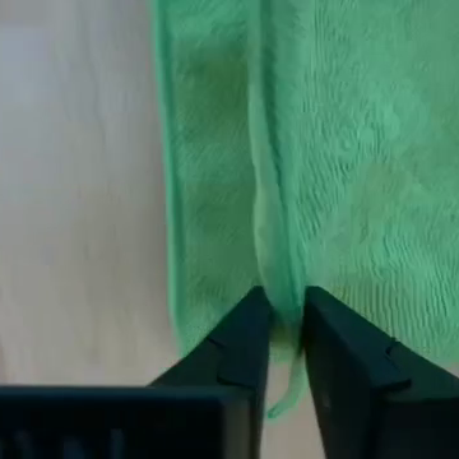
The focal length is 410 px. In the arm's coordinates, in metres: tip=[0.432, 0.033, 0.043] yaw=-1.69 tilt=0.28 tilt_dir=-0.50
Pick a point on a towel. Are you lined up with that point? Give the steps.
Towel: pixel (413, 191)
Spot straight below the gripper: (266, 273)
Gap right in the image ≈ 0.046 m
Gap up in the image ≈ 0.030 m
Image right, in the arm's axes = (cos(yaw), sin(yaw)) = (cos(-1.69), sin(-1.69)) = (-0.119, -0.993)
Image up, in the arm's axes = (-sin(yaw), cos(yaw)) = (0.993, -0.119)
Move = gap right * image right + gap up * image up = 0.046 * (-0.119, -0.993) + 0.030 * (0.993, -0.119) = (0.024, -0.049) m
New position = tip + move = (0.432, 0.033) + (0.024, -0.049) = (0.456, -0.016) m
Length of the move = sqrt(0.024^2 + (-0.049)^2) = 0.055 m
Lined up (within 0.02 m)? 0.055 >= 0.02, so no
